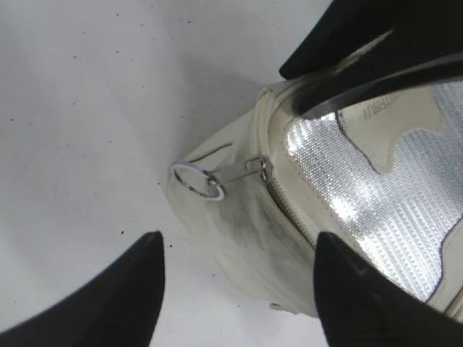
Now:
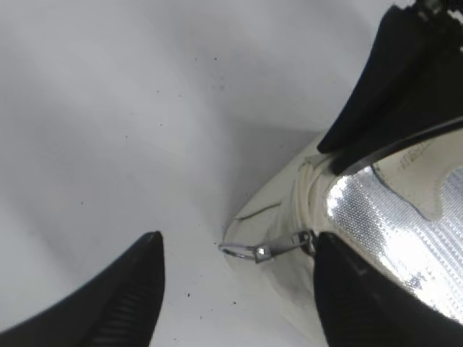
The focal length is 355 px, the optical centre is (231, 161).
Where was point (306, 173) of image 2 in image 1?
[267, 101]
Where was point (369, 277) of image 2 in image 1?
on the gripper
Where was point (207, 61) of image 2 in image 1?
out of view
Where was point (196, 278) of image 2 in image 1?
[133, 216]
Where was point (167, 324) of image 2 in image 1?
[94, 258]
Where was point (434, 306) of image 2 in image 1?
[370, 254]
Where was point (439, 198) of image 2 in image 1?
[392, 154]
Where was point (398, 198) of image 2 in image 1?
[354, 147]
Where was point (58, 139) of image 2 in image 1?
out of view
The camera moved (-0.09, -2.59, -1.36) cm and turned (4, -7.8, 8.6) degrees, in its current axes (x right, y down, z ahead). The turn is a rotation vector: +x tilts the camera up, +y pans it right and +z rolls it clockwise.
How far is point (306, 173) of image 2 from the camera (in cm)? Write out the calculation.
Same point in image 1: (267, 101)
Lens distortion: small
Without the rotation = (267, 101) rotated by (-4, 7.8, -8.6) degrees = (308, 117)
Parallax in y = 117 − 173 = -56 px
Pixels from centre = 117 − 161 = -44 px
Depth = (focal length × move down − pixels from centre × move ahead) / parallax = (355 × (-2.59) − (-44) × (-1.36)) / (-56) = (-919.45 − 59.84) / (-56) = -979.29 / (-56) = 17.5 cm
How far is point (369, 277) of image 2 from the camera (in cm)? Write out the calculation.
Same point in image 1: it moves with the camera, so can't triangulate
Estimated depth ≈ 8.8 cm
